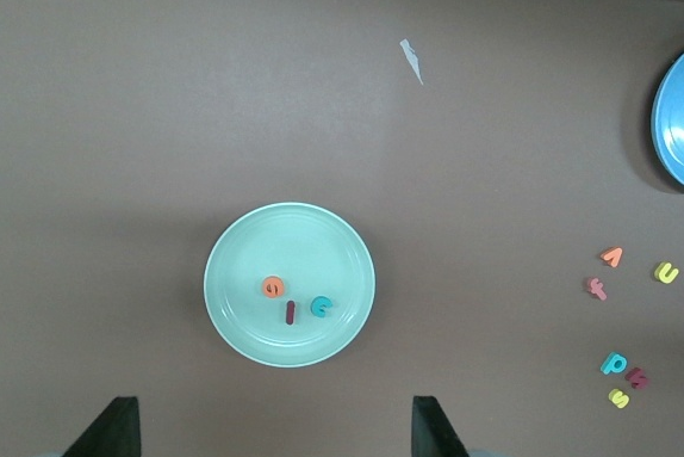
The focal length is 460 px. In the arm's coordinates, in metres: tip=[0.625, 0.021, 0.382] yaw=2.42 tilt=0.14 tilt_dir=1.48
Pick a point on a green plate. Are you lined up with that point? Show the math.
Green plate: pixel (292, 239)
Going straight down, the gripper lands at: (271, 221)
Error right in the image ≈ 0.024 m
Error up in the image ≈ -0.021 m
Image right, in the arm's axes = (cos(yaw), sin(yaw)) = (cos(2.42), sin(2.42)) = (-0.751, 0.661)
Image up, in the arm's axes = (-sin(yaw), cos(yaw)) = (-0.661, -0.751)
Move = error right × image right + error up × image up = 0.024 × (-0.751, 0.661) + (-0.021) × (-0.661, -0.751) = (-0.004, 0.032) m
Target = tip + move = (0.625, 0.021) + (-0.004, 0.032) = (0.621, 0.053) m
Distance to move = √((-0.004)² + 0.032²) = 0.032 m
Lined up (within 0.02 m)? 0.032 ≥ 0.02, so no
